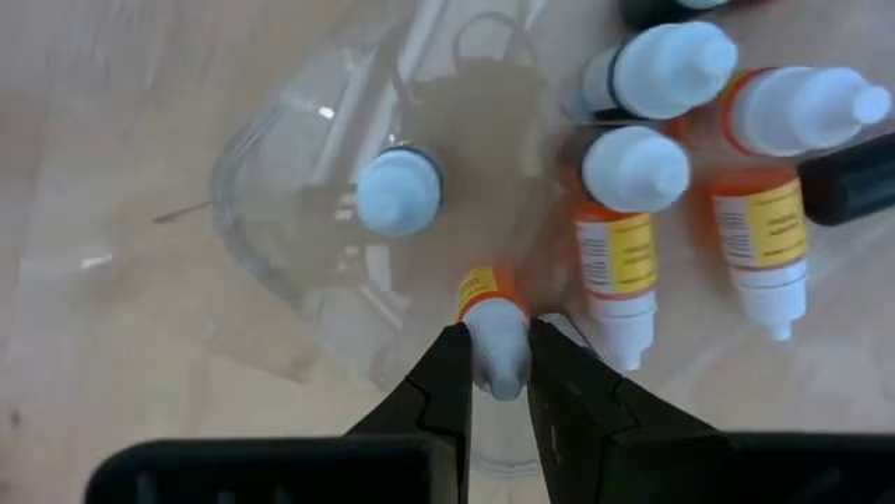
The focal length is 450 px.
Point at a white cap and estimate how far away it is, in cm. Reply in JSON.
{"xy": [635, 170], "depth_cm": 8.4}
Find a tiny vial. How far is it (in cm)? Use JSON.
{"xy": [757, 193], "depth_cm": 10.7}
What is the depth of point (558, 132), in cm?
12.3
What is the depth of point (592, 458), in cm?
6.3
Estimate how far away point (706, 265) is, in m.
0.133
